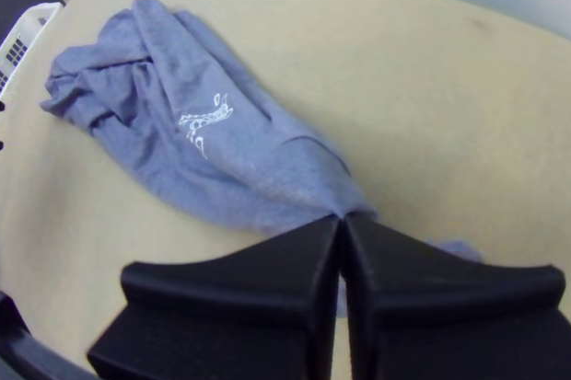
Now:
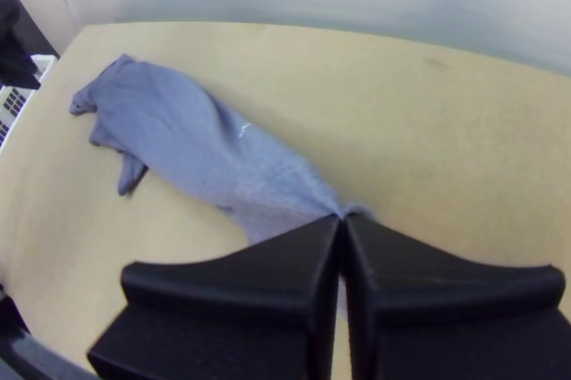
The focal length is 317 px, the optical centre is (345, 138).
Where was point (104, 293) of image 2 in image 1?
[92, 258]
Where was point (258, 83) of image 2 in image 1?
[281, 28]
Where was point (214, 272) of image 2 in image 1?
on the gripper
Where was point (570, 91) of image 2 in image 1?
out of view
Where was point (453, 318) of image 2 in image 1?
on the gripper
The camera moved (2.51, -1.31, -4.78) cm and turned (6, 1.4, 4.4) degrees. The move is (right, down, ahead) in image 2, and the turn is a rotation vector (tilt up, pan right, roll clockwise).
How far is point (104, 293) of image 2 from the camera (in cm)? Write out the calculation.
Same point in image 1: (92, 258)
Lens distortion: too large to triangulate
Depth ~ 28.3 cm
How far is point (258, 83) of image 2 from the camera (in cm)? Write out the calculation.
Same point in image 1: (281, 28)
Lens distortion: too large to triangulate
Depth ~ 43.9 cm
